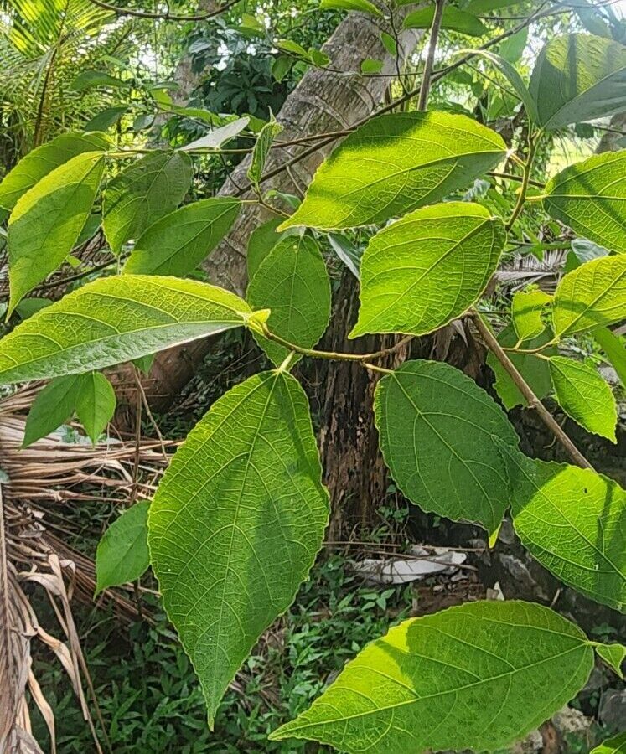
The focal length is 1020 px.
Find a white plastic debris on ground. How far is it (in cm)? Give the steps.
Location: (411, 565)
Edge pixels: (358, 572), (466, 558)
Size in pixels = √((466 − 358)² + (572 − 558)²) = 109 px
Actual size ≈ 30.0 cm
Distance = focal length × actual size / size in pixels = 1020 × 30.0 / 109 = 280.7 cm
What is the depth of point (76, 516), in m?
2.60
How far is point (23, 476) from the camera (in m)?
2.24
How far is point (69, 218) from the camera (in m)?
1.16
